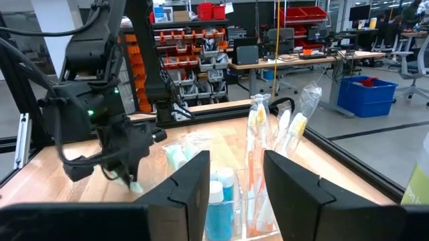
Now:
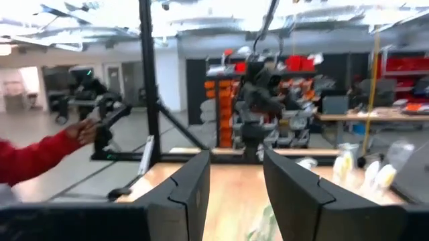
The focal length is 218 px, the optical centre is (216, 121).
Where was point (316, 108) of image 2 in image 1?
[230, 59]
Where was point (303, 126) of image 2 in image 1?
[220, 78]
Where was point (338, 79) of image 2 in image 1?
[248, 28]
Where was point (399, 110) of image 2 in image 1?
[298, 55]
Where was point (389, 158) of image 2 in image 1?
[301, 105]
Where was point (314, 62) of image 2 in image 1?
[225, 11]
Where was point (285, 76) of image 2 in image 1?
[196, 28]
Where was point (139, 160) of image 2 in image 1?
[14, 148]
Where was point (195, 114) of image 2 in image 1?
hidden
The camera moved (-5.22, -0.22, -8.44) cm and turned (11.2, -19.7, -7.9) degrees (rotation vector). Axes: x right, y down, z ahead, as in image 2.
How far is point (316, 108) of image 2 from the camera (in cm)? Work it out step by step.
Same point in image 1: (230, 59)
Lens distortion: small
Without the rotation = (230, 59) rotated by (-11.2, 19.7, 7.9) degrees = (314, 108)
Disparity in x = 314 - 316 = -2 px, too small to triangulate
Estimated depth ≈ 242.9 cm
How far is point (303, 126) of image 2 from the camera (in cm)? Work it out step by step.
Same point in image 1: (220, 78)
Lens distortion: small
Without the rotation = (220, 78) rotated by (-11.2, 19.7, 7.9) degrees = (301, 126)
Disparity in x = 301 - 303 = -2 px, too small to triangulate
Estimated depth ≈ 239.2 cm
